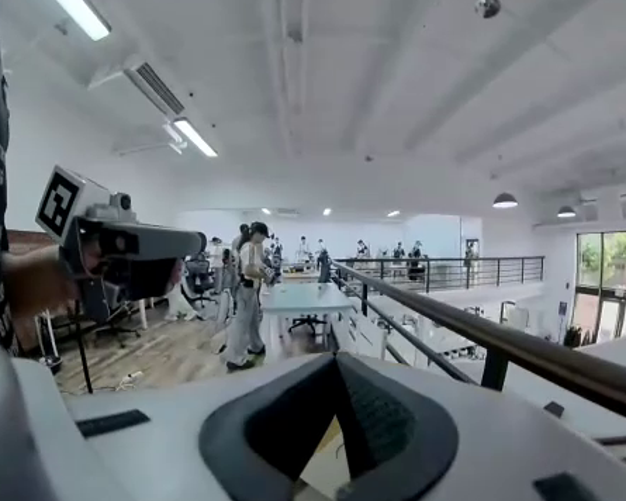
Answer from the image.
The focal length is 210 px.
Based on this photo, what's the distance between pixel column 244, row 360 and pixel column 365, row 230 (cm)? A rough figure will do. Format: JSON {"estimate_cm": 450}
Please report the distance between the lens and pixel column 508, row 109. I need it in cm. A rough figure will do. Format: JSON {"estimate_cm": 236}
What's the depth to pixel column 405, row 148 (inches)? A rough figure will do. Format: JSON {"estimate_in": 175}
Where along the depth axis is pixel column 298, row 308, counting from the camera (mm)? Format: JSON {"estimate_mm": 1820}
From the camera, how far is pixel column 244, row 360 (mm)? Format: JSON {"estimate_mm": 2268}
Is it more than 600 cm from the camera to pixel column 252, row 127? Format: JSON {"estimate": false}
